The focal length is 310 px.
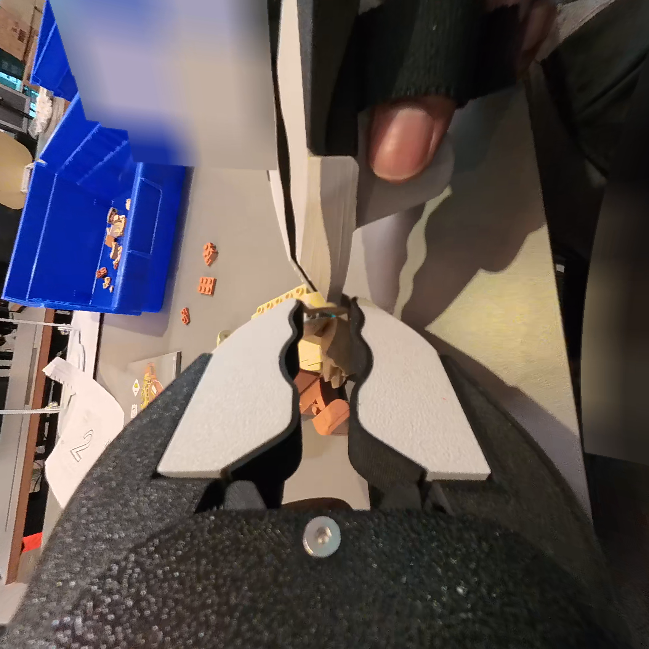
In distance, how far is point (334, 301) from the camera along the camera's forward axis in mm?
130

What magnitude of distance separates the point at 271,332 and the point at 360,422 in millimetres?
46

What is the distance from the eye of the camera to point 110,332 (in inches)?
18.06

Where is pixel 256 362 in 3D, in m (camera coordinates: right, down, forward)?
(-0.020, 0.011, 0.090)

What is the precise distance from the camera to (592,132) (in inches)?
10.14

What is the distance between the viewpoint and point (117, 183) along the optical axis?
0.467 metres

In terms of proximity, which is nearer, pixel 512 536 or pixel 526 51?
pixel 512 536

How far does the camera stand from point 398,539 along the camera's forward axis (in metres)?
0.048

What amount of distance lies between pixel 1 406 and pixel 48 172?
231.1 centimetres

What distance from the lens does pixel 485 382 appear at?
137 millimetres

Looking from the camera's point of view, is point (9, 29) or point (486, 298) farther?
point (9, 29)

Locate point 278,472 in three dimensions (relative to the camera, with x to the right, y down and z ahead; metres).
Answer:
(-0.011, 0.035, 0.072)

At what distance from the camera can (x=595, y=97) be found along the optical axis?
251 millimetres

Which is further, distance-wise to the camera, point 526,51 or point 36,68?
point 36,68

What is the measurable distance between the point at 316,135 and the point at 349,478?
16.6 centimetres

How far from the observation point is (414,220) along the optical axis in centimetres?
17.1

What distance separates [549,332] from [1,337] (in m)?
4.430
